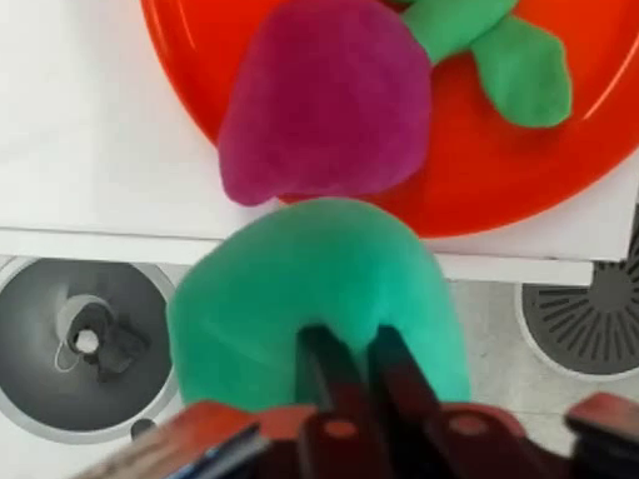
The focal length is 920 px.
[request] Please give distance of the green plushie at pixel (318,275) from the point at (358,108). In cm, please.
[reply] roughly 10.1 cm
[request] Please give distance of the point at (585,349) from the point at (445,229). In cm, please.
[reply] roughly 99.1 cm
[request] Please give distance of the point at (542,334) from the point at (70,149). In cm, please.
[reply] roughly 100.6 cm
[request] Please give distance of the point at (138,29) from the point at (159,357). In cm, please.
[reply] roughly 44.6 cm
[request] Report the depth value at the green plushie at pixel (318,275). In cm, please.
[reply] roughly 16.9 cm
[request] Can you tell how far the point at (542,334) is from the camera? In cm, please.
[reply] roughly 121.9 cm
